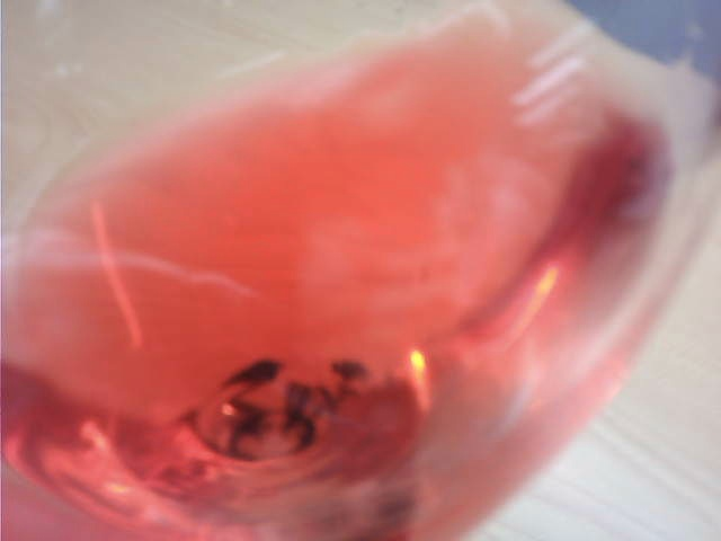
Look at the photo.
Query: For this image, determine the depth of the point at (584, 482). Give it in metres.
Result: Maybe 0.225 m.
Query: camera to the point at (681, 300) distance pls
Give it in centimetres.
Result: About 30.6 cm.
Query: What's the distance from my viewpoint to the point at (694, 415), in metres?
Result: I'd estimate 0.254 m.
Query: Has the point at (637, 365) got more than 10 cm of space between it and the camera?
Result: yep
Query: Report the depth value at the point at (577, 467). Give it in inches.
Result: It's 9.1 in away.
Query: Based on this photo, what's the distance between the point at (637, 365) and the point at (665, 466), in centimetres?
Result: Roughly 5.3 cm in a straight line.
